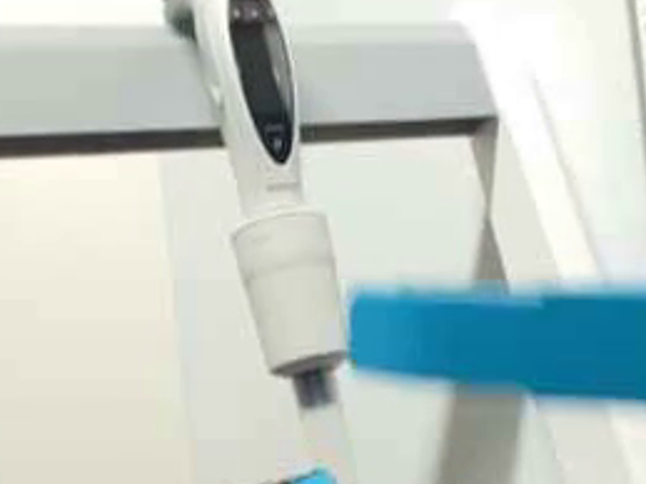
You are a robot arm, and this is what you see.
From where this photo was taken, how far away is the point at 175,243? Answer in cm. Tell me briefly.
Somewhere near 74.3 cm.
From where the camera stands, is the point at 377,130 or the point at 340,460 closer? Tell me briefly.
The point at 340,460 is nearer the lens.
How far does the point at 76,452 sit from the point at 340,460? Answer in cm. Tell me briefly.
Around 48.5 cm.
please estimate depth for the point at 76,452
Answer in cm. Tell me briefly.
I'd say 83.4 cm.
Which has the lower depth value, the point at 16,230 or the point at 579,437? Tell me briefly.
Pretty sure it's the point at 579,437.
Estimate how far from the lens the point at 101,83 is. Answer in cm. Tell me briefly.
I'd estimate 43.7 cm.
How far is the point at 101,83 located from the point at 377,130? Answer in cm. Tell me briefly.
12.9 cm or so.
